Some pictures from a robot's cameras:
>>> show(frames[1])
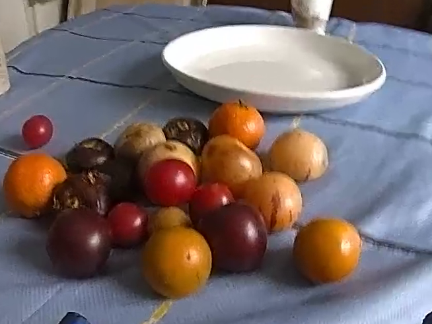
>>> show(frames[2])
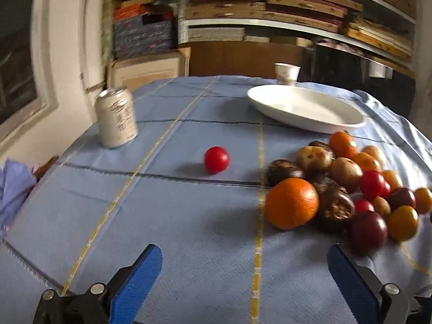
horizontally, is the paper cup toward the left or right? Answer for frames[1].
Right.
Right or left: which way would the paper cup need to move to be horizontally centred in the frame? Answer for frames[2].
Left.
